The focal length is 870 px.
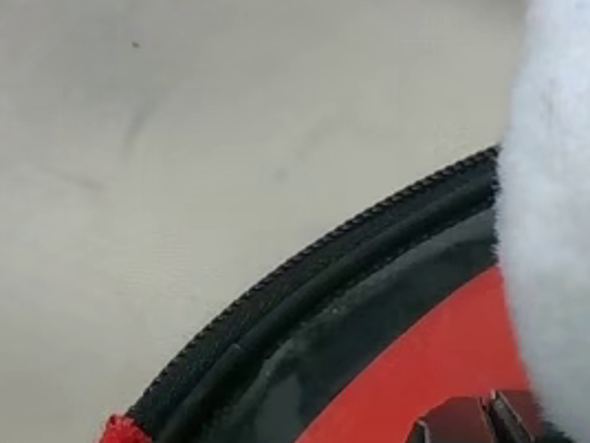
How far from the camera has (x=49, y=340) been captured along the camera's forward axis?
13.7cm

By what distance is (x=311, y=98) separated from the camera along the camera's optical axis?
15.9 cm

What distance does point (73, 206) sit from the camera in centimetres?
15.2

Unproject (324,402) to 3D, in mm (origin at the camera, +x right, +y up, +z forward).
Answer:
(4, -23, 109)

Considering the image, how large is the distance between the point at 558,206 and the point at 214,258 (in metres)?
0.086

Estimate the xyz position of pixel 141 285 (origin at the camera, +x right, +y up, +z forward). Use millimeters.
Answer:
(-24, -10, 141)

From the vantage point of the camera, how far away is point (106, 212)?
151 millimetres

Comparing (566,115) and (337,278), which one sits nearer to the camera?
(566,115)

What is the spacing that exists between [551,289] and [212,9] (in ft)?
0.406

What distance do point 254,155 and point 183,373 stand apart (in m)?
0.055

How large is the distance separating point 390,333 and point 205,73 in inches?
2.87

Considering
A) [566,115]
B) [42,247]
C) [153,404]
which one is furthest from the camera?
[42,247]

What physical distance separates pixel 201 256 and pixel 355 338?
0.039 meters

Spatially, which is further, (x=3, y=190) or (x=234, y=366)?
(x=3, y=190)

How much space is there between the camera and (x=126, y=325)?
5.41 inches

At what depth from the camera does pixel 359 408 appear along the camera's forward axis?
10.7 cm

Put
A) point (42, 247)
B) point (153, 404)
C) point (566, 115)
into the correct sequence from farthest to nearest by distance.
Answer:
point (42, 247) → point (153, 404) → point (566, 115)

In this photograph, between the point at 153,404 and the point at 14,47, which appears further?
the point at 14,47

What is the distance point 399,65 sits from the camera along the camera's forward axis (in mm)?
161

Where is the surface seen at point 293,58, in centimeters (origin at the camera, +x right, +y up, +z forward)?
(0.0, 2.9, 16.5)

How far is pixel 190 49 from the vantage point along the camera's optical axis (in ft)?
0.557

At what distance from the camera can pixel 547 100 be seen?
65 millimetres

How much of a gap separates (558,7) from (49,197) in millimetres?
108
